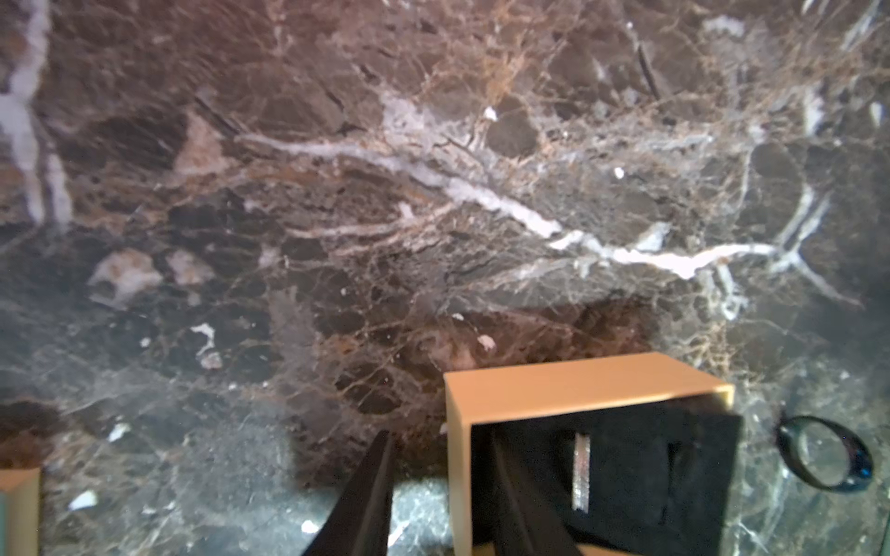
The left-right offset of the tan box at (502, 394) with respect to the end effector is 2cm right.
